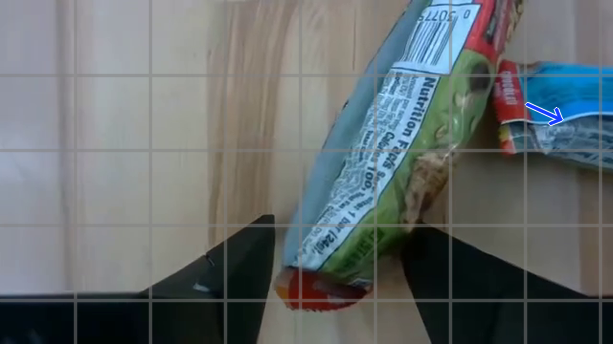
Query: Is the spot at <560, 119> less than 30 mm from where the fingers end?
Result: Nope
